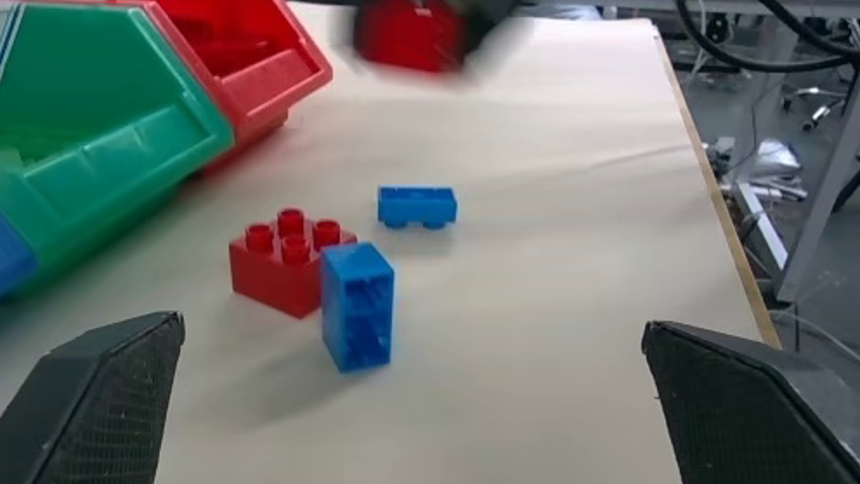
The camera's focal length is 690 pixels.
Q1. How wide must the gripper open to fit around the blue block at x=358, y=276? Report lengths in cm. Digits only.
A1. 2

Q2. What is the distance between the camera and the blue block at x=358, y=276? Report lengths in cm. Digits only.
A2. 20

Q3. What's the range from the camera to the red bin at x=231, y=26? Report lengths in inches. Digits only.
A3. 16

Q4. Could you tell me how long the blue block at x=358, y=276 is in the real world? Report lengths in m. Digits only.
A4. 0.04

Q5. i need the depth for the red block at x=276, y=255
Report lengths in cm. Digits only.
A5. 24

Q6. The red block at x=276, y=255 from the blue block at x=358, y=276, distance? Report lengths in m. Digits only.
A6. 0.05

